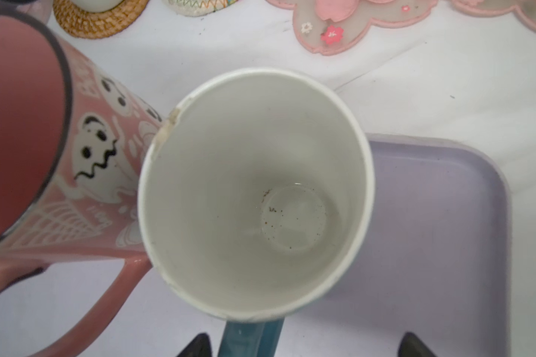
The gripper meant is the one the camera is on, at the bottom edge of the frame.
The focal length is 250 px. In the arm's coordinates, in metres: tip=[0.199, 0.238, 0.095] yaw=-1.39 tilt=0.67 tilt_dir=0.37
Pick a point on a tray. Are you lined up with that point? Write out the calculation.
Tray: pixel (425, 281)
Going straight down, the gripper lands at: (317, 304)
Error right in the picture ≈ 0.073 m
Error up in the picture ≈ 0.016 m
Picture right, in the arm's axes = (cos(yaw), sin(yaw)) = (cos(-1.39), sin(-1.39)) = (0.180, -0.984)
Picture up, in the arm's axes = (-sin(yaw), cos(yaw)) = (0.984, 0.180)
Move = error right × picture right + error up × picture up = 0.073 × (0.180, -0.984) + 0.016 × (0.984, 0.180) = (0.029, -0.069) m
Goal = tip + move = (0.199, 0.238) + (0.029, -0.069) = (0.228, 0.169) m
Length of the move = √(0.029² + (-0.069)²) = 0.075 m
Lined up (within 0.02 m)? 0.075 ≥ 0.02, so no
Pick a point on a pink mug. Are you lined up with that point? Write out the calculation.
Pink mug: pixel (37, 214)
Going straight down, the gripper lands at: (317, 304)
Error right in the picture ≈ -0.078 m
Error up in the picture ≈ 0.045 m
Picture right, in the arm's axes = (cos(yaw), sin(yaw)) = (cos(-1.39), sin(-1.39)) = (0.180, -0.984)
Picture up, in the arm's axes = (-sin(yaw), cos(yaw)) = (0.984, 0.180)
Move = error right × picture right + error up × picture up = -0.078 × (0.180, -0.984) + 0.045 × (0.984, 0.180) = (0.030, 0.085) m
Goal = tip + move = (0.199, 0.238) + (0.030, 0.085) = (0.229, 0.323) m
Length of the move = √(0.030² + 0.085²) = 0.090 m
Lined up (within 0.02 m)? 0.090 ≥ 0.02, so no
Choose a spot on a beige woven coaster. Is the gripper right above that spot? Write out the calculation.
Beige woven coaster: pixel (84, 24)
Going straight down, the gripper lands at: (317, 304)
Error right in the picture ≈ -0.219 m
Error up in the picture ≈ 0.236 m
Picture right, in the arm's axes = (cos(yaw), sin(yaw)) = (cos(-1.39), sin(-1.39)) = (0.180, -0.984)
Picture up, in the arm's axes = (-sin(yaw), cos(yaw)) = (0.984, 0.180)
Move = error right × picture right + error up × picture up = -0.219 × (0.180, -0.984) + 0.236 × (0.984, 0.180) = (0.193, 0.258) m
Goal = tip + move = (0.199, 0.238) + (0.193, 0.258) = (0.392, 0.496) m
Length of the move = √(0.193² + 0.258²) = 0.322 m
Lined up (within 0.02 m)? 0.322 ≥ 0.02, so no
